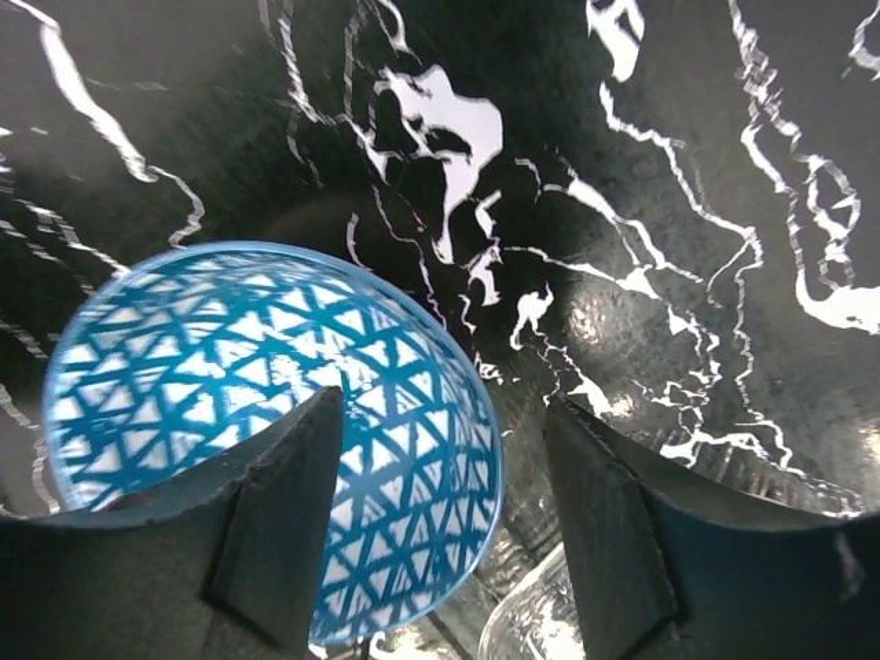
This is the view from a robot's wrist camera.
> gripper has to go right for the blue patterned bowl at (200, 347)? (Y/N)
N
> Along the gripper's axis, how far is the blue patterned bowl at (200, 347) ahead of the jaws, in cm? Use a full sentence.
The forward offset of the blue patterned bowl at (200, 347) from the gripper's fingertips along the gripper's axis is 2.3 centimetres.
